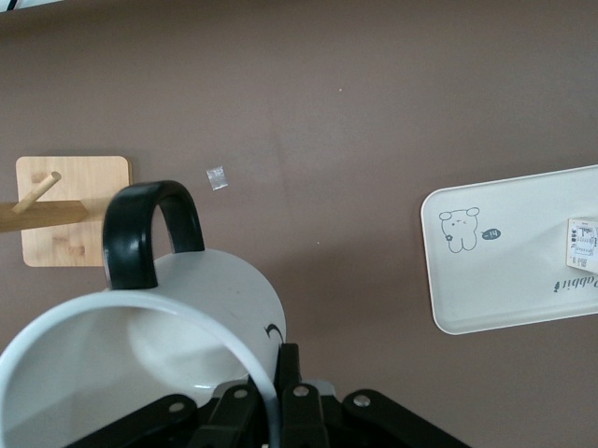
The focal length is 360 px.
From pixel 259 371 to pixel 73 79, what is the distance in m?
0.563

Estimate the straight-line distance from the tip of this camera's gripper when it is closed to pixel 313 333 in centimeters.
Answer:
39.5

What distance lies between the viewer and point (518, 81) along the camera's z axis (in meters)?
0.510

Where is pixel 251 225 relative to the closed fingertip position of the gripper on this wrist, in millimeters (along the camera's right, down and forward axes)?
(-63, -66, 366)

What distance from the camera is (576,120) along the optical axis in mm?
516

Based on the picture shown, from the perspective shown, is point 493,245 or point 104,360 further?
point 493,245

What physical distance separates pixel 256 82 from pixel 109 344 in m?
0.434

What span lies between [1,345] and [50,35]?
465 mm

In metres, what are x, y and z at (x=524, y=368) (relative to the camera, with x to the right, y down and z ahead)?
(0.343, 0.216, 0.552)

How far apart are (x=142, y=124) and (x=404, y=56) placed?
1.260 feet

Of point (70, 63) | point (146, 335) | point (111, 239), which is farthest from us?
point (70, 63)

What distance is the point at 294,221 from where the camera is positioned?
53.0 cm

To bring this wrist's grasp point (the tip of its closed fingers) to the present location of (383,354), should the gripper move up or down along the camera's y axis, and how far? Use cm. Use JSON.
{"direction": "down", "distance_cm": 13.0}

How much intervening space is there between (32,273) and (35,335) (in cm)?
52.4

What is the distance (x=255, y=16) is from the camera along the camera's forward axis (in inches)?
19.74

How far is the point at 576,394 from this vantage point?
1.826 ft

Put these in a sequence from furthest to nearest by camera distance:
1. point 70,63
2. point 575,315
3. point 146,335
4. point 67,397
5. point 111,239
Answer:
1. point 575,315
2. point 70,63
3. point 146,335
4. point 67,397
5. point 111,239

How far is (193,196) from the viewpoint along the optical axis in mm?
526

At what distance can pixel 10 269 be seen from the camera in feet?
1.760

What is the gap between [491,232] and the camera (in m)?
0.531

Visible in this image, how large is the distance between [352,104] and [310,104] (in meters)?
0.060

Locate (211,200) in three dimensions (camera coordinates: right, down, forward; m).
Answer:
(-0.131, -0.040, 0.527)

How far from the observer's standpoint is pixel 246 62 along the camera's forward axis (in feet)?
1.665

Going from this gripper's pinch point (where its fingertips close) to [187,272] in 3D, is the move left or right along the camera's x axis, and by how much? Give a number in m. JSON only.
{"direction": "left", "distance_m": 0.033}

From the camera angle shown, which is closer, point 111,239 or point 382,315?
point 111,239

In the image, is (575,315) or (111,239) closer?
(111,239)

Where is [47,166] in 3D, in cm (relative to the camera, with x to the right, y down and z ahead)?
(-36.6, -8.8, 51.4)
